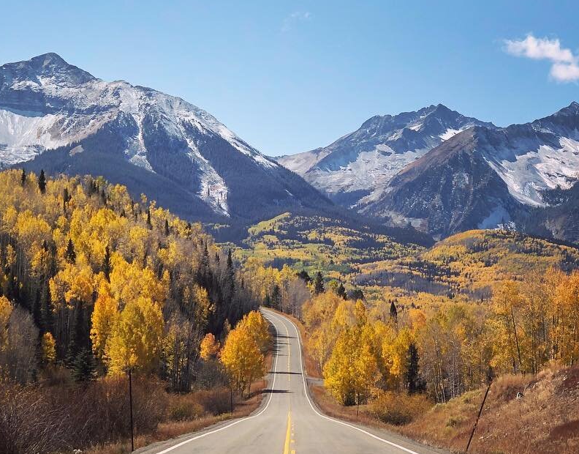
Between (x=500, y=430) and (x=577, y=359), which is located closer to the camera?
(x=500, y=430)

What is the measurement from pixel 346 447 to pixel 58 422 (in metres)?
11.6

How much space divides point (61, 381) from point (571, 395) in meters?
64.0

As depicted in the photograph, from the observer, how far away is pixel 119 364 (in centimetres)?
7447

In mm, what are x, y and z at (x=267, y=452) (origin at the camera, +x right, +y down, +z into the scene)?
(-822, 8325, 21443)

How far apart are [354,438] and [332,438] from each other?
3.81 feet

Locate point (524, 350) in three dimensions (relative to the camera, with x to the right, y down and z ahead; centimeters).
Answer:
(3008, 1587, 7494)

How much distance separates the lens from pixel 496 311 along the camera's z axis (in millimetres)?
75333

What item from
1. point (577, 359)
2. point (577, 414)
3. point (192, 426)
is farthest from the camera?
point (577, 359)

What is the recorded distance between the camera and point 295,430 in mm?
34592

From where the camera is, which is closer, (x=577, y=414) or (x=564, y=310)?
(x=577, y=414)

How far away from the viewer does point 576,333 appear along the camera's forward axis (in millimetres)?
69991

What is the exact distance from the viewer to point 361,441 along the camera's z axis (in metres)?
27.4

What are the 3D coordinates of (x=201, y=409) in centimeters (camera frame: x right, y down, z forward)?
(-879, 1826, 5811)

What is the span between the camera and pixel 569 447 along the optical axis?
25.1 m

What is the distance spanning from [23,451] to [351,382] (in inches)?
2538

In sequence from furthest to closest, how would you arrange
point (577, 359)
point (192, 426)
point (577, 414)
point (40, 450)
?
1. point (577, 359)
2. point (192, 426)
3. point (577, 414)
4. point (40, 450)

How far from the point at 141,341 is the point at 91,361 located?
23.1ft

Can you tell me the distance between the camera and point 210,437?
30074mm

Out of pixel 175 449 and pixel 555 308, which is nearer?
pixel 175 449

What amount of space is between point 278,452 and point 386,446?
5332 millimetres

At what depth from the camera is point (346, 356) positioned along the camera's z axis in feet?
260

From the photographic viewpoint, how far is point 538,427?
104 feet
